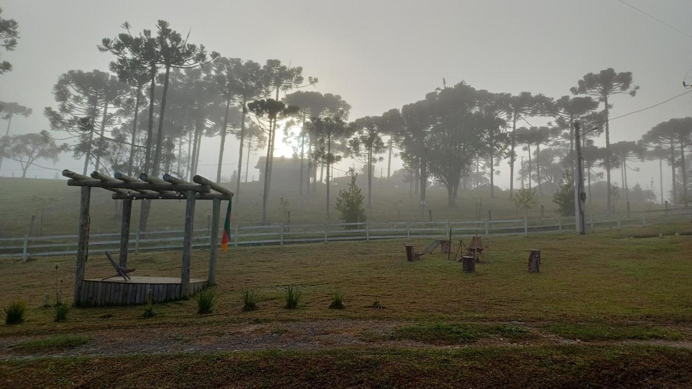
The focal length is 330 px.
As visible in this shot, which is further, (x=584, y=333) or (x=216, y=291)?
(x=216, y=291)

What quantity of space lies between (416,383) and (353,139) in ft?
120

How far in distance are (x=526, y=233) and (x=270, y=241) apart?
16.6 m

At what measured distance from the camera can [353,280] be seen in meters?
10.2

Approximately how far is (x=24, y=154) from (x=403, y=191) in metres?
78.6

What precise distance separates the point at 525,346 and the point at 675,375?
159cm

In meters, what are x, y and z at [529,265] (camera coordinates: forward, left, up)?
(10.96, -6.15, -2.37)

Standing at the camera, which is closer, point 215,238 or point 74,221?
point 215,238

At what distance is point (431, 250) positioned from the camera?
590 inches

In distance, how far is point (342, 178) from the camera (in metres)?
69.4

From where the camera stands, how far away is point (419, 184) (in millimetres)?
68062

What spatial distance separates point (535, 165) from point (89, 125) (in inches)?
2945

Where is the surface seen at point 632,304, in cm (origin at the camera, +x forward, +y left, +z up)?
(689, -605, -231)

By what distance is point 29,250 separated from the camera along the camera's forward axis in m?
17.9

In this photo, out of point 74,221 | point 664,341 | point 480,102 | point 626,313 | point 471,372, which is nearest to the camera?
point 471,372

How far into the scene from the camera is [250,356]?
14.5 feet

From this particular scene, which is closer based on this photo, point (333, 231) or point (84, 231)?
point (84, 231)

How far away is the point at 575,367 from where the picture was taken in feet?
13.3

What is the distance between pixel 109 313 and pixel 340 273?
669 cm

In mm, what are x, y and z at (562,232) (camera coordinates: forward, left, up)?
(22000, -14608, -2588)

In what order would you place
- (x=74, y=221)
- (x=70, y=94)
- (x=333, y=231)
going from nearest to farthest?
(x=333, y=231) < (x=74, y=221) < (x=70, y=94)

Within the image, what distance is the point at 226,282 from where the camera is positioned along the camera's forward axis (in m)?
10.6

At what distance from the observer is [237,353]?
14.9 feet
